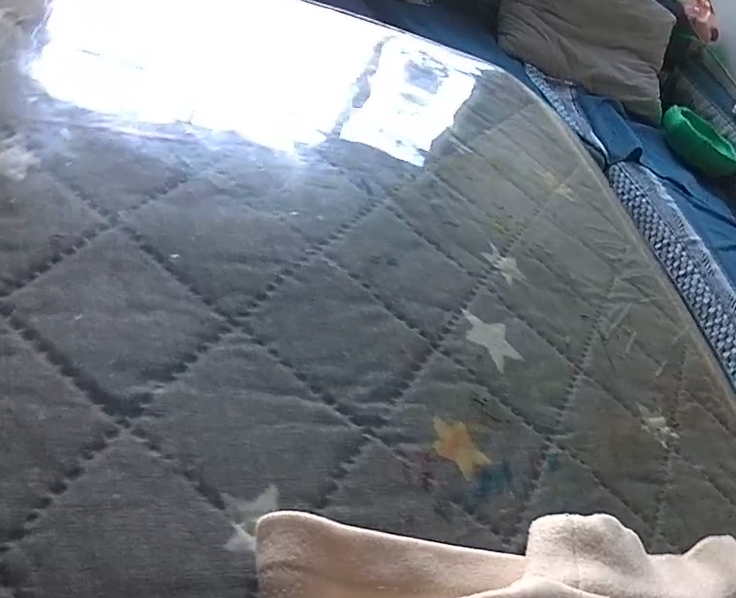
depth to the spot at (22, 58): 0.257m
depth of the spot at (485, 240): 0.315m
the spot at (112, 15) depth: 0.310m
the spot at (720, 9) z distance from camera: 2.032m
